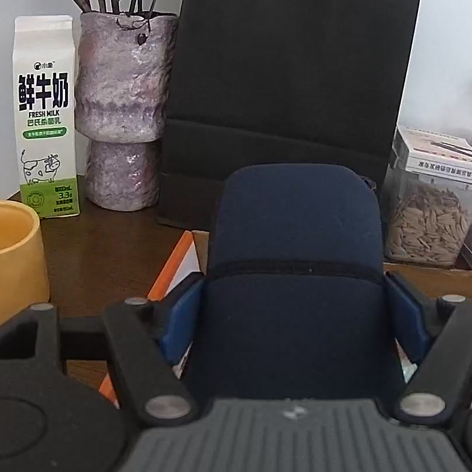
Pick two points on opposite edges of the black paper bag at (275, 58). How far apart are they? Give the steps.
True size ~ 24.7 cm
Edges: (177, 41), (403, 80)
Size in the image = sqrt((403 - 177)**2 + (80 - 41)**2) = 229 px
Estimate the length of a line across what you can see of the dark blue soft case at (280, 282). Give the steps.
True size ~ 5.7 cm
Edges: (204, 284), (385, 280)
Size in the image = sqrt((385 - 204)**2 + (284 - 280)**2) = 181 px
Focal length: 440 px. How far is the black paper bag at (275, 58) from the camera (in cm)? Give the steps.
Depth = focal length * true size / size in the image = 440 * 24.7 / 229 = 47.5 cm
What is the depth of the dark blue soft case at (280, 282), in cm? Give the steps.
Depth = focal length * true size / size in the image = 440 * 5.7 / 181 = 13.9 cm
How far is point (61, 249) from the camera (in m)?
0.41
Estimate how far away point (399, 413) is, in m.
0.06
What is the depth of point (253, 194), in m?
0.16
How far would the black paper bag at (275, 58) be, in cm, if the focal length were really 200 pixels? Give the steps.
Depth = focal length * true size / size in the image = 200 * 24.7 / 229 = 21.6 cm
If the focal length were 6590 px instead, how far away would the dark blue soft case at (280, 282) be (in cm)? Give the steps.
Depth = focal length * true size / size in the image = 6590 * 5.7 / 181 = 207.5 cm
